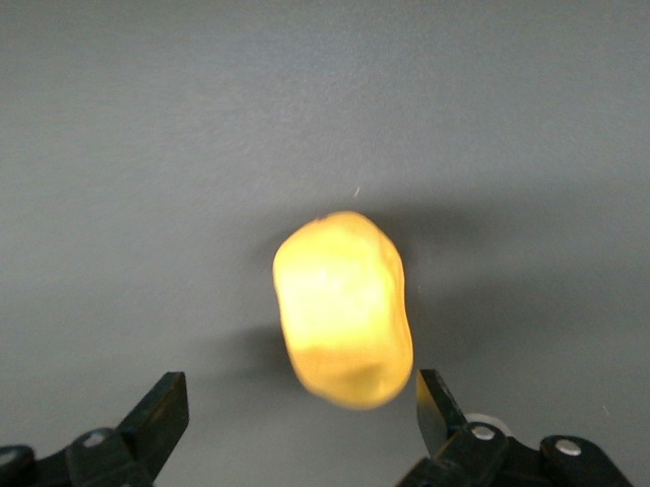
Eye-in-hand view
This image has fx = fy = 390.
### From where the camera stands, is the spot at pixel <550, 453> or the spot at pixel <255, 290> closer?
spot at pixel <550, 453>

### How far away does the potato sit from the point where this was shot? Give it in millimeters. Digits only.
157

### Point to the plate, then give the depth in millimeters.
Not found

### Which is more close to camera, the spot at pixel <528, 306> or the spot at pixel <293, 361>?
spot at pixel <293, 361>

